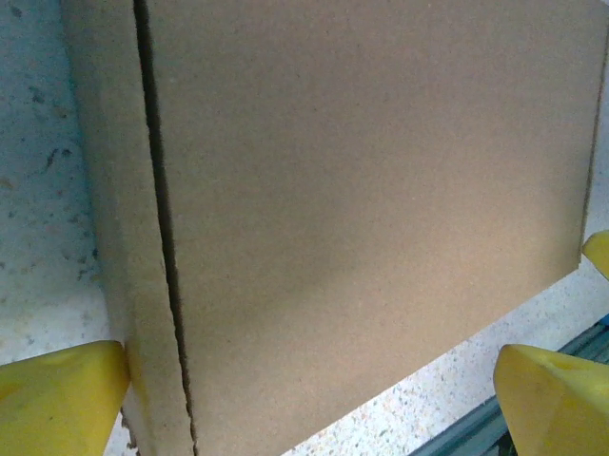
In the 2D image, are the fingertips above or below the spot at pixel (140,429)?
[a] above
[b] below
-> [a] above
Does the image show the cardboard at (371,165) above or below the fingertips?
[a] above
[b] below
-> [a] above
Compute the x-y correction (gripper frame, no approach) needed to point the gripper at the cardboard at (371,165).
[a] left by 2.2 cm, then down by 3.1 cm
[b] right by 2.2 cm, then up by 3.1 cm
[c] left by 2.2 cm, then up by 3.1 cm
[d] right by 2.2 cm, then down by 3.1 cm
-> [b] right by 2.2 cm, then up by 3.1 cm
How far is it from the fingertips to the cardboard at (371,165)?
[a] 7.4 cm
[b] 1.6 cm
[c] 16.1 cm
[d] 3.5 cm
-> [a] 7.4 cm
